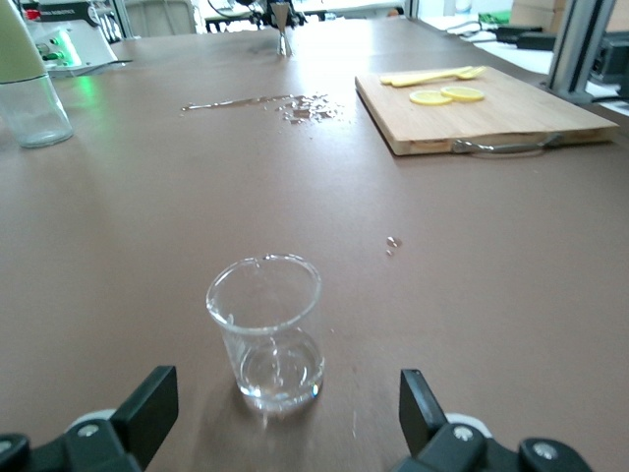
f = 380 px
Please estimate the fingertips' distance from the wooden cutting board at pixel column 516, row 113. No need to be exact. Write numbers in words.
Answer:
Forty-three centimetres
